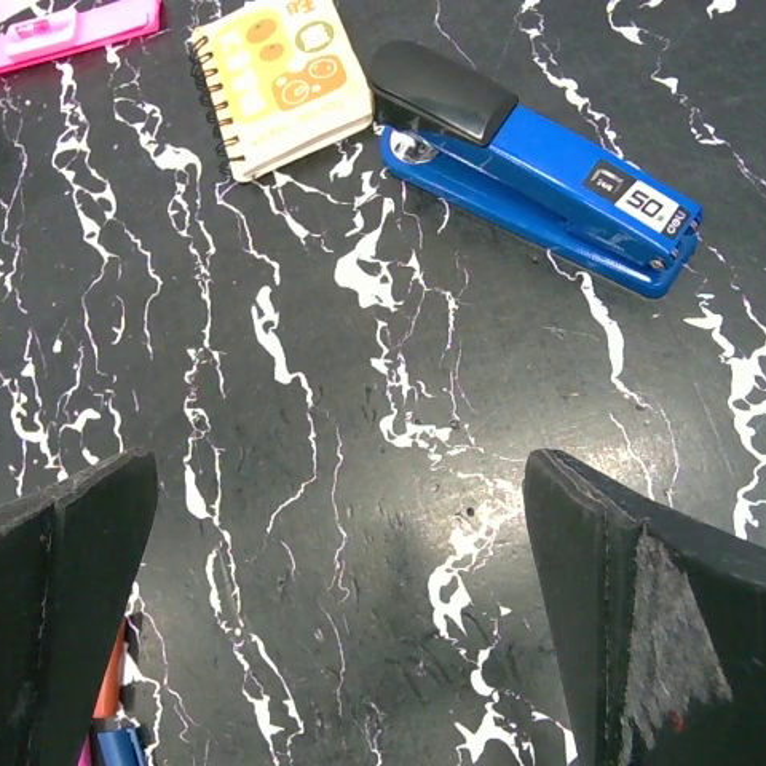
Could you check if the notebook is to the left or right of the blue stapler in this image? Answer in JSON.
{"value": "left"}
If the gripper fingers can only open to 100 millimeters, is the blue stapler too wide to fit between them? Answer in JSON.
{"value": false}
